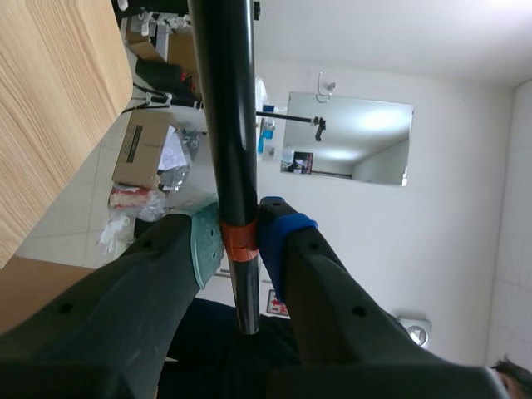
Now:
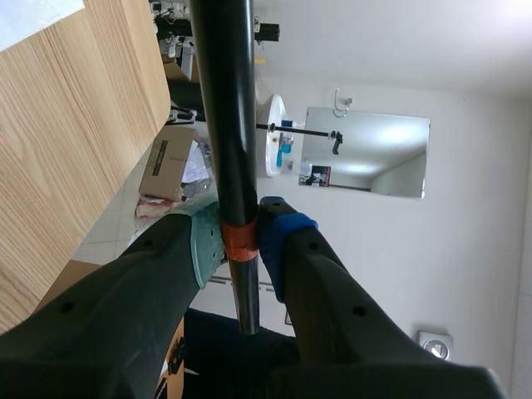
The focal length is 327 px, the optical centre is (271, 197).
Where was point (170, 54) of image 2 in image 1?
[143, 32]
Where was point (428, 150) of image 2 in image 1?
[411, 137]
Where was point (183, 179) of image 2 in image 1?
[159, 167]
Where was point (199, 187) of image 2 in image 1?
[177, 174]
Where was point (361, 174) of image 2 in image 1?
[343, 160]
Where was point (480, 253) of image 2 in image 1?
[459, 240]
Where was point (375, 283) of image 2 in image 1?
[356, 270]
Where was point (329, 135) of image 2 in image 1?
[312, 121]
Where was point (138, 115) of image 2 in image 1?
[90, 97]
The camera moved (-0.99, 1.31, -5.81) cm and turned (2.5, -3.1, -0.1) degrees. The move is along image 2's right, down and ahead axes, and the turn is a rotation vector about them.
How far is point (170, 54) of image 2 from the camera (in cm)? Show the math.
Match in image 1: (143, 32)
Lens distortion: small
Corrected for the turn = (143, 32) rotated by (-2.5, 3.1, 0.1) degrees = (166, 52)
Parallax in x = 166 - 170 = -4 px, too small to triangulate
Estimated depth ~ 190.7 cm
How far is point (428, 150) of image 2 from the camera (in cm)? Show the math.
Match in image 1: (411, 137)
Lens distortion: small
Corrected for the turn = (411, 137) rotated by (-2.5, 3.1, 0.1) degrees = (431, 151)
Parallax in x = 431 - 428 = 3 px, too small to triangulate
Estimated depth ~ 229.4 cm
